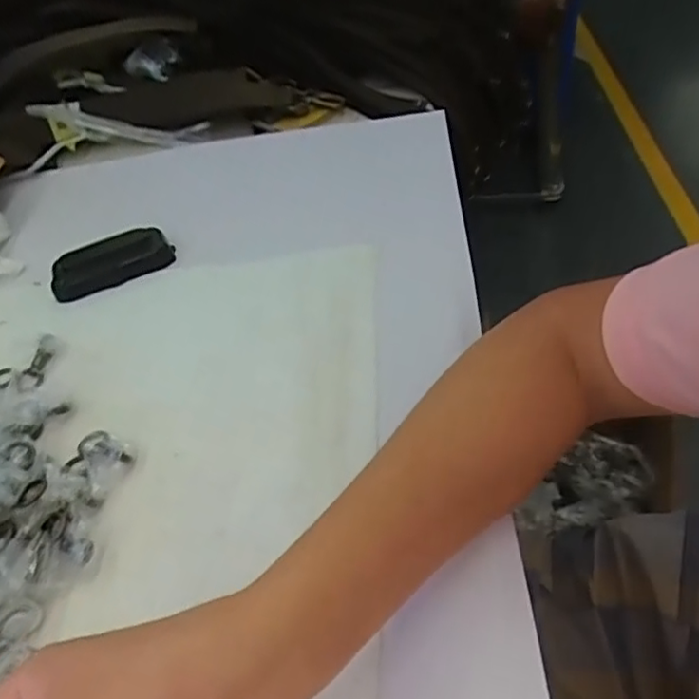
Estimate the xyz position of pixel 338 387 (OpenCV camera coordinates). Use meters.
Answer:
(-0.008, 0.027, 0.432)

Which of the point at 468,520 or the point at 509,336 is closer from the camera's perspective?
the point at 468,520

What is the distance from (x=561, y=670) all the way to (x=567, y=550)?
87 millimetres

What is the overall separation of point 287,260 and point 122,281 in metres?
0.147

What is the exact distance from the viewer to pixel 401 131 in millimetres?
665

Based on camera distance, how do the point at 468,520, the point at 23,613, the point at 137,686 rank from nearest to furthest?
the point at 137,686 → the point at 468,520 → the point at 23,613

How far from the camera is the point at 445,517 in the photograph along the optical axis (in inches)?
11.97

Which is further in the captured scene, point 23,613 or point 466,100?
point 466,100

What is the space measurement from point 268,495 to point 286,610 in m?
0.146

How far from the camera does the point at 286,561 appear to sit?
268 millimetres

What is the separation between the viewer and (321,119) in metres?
0.702

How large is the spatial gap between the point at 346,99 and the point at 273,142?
103 mm

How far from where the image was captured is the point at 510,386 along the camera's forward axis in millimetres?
326

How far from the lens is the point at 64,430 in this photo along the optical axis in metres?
0.454

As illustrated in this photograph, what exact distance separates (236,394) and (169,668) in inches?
9.34

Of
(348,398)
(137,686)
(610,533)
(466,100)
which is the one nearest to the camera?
(137,686)

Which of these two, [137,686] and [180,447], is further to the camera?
[180,447]

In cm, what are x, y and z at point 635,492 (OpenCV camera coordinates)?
(42.2, 21.1, 90.8)

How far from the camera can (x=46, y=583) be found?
366 mm

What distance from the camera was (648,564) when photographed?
0.452 m

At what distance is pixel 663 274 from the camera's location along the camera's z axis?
12.56 inches

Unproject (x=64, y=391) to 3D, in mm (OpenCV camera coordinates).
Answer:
(-217, 32, 468)

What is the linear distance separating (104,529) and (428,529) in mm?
217
